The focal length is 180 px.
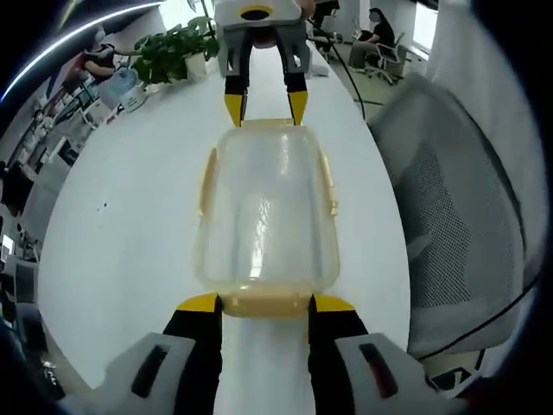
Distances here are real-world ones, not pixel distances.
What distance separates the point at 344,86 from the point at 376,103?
1796 mm

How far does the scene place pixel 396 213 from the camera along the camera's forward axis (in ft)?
0.763

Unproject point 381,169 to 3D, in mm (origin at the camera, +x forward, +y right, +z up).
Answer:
(271, 187, 69)

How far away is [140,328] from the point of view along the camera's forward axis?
0.594 feet

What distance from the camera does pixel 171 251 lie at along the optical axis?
0.238m

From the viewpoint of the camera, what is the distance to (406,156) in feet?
0.841

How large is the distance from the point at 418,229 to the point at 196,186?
1.199 ft

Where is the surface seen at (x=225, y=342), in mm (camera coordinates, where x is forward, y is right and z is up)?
(177, -59, -164)

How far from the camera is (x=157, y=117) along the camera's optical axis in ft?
1.448

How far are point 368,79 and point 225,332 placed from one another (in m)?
3.155

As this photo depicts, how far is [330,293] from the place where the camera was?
0.196 meters

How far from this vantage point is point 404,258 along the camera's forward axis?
0.201 metres

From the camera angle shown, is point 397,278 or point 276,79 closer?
point 397,278

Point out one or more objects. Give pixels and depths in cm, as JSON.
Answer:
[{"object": "long white table", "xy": [130, 225], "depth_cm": 26.7}]

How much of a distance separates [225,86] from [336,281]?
0.261 metres

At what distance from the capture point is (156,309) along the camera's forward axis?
0.649ft

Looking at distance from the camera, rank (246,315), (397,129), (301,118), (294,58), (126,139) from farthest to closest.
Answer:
(126,139) → (397,129) → (301,118) → (294,58) → (246,315)

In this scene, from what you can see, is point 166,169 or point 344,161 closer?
point 344,161
